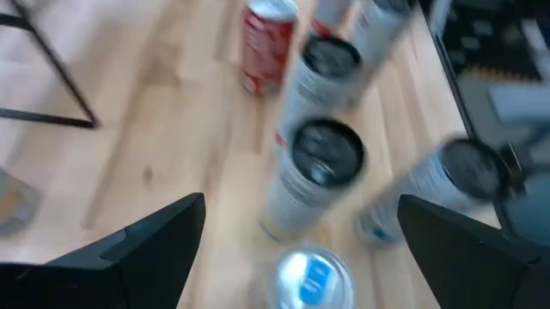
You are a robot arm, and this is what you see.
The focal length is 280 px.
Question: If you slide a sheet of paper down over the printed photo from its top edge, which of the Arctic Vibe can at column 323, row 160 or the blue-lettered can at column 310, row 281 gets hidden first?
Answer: the Arctic Vibe can

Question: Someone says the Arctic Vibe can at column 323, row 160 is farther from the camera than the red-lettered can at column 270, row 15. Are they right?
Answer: no

